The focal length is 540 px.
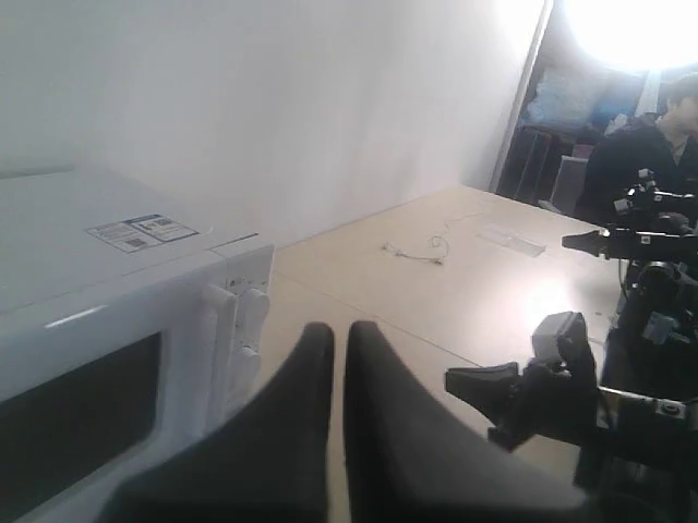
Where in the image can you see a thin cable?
(437,260)

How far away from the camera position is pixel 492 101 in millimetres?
2029

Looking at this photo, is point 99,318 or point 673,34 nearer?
point 99,318

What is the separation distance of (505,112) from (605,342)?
137.0 cm

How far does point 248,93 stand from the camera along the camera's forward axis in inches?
34.18

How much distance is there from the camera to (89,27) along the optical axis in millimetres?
609

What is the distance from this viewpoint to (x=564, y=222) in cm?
191.7

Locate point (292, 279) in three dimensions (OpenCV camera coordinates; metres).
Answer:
(-0.110, 0.085, 1.086)

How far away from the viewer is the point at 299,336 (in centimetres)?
89.3

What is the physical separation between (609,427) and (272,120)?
69.7 cm

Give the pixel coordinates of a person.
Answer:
(644, 153)

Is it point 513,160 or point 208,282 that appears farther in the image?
point 513,160

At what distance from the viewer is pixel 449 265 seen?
1331 millimetres

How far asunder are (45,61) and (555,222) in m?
1.693

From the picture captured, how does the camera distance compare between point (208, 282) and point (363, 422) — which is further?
point (208, 282)

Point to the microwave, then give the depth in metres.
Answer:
(121, 316), 0.409 metres

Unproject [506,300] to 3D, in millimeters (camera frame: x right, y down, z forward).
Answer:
(356, 140, 1200)

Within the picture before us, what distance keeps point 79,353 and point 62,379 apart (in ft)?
0.067

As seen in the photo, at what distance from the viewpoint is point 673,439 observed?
1.558 ft

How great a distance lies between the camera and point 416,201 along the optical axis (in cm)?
176.1
